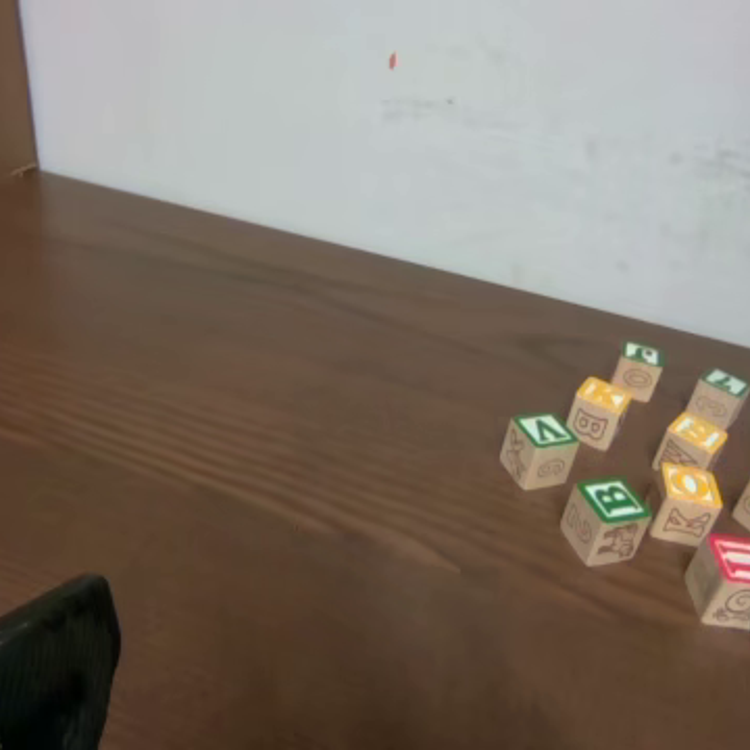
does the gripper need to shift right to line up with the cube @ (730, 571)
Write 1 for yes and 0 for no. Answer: 1
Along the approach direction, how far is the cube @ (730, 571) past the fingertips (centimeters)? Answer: approximately 16.7 centimeters
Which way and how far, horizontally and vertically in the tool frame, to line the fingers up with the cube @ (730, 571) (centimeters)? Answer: right 13.7 centimeters; down 14.4 centimeters
